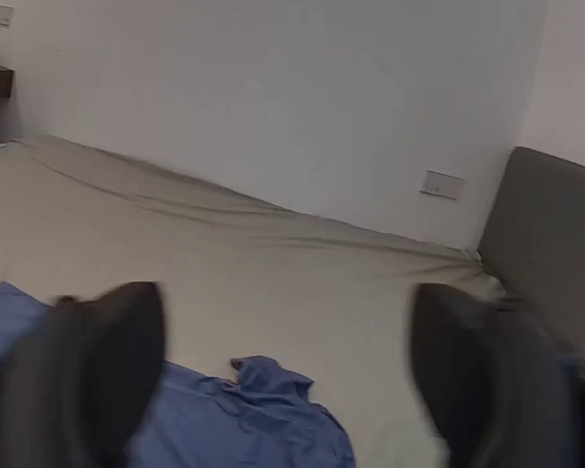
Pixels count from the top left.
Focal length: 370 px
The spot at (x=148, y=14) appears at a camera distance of 1195 mm.
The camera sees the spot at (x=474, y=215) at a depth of 1483 mm.
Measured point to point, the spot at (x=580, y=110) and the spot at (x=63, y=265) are 1605 mm apart.
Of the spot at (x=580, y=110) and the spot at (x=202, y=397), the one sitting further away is the spot at (x=580, y=110).
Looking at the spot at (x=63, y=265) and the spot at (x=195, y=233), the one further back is the spot at (x=195, y=233).
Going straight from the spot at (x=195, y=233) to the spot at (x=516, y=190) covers 1177 mm.
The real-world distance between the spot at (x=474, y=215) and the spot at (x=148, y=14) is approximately 1612 mm.
